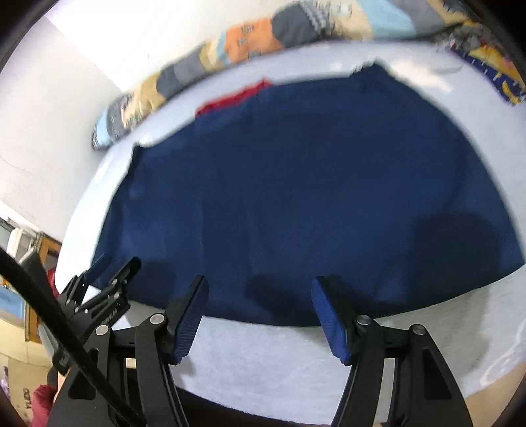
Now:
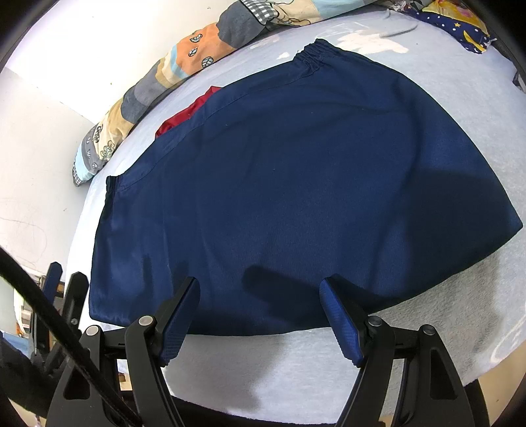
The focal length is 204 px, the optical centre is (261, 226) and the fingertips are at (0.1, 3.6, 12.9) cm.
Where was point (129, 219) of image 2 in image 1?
[153, 190]
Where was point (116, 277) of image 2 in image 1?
[128, 246]
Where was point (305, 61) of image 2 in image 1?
[362, 79]
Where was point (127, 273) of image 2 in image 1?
[143, 243]
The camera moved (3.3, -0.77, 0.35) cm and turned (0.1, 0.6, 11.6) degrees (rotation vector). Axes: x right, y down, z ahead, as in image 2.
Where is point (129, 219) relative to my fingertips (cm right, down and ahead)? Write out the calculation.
In image 1: (153, 190)
Lens distortion: too large to triangulate
Depth: about 26.4 cm
Right of the camera: about -20.1 cm
Down from the camera: about -1.0 cm
From the fingertips = (right, down, depth) - fingertips = (-20.1, -1.0, 26.4) - (0.1, 3.6, 12.9) = (-20.2, -4.6, 13.5) cm
Would the fingertips close on that exact spot? no
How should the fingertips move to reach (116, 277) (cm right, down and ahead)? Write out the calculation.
In image 1: (128, 246)
Lens distortion: too large to triangulate
Depth: about 23.7 cm
Right of the camera: about -21.3 cm
Down from the camera: about 7.5 cm
From the fingertips = (right, down, depth) - fingertips = (-21.3, 7.5, 23.7) - (0.1, 3.6, 12.9) = (-21.4, 3.9, 10.8) cm
Would the fingertips close on that exact spot? no
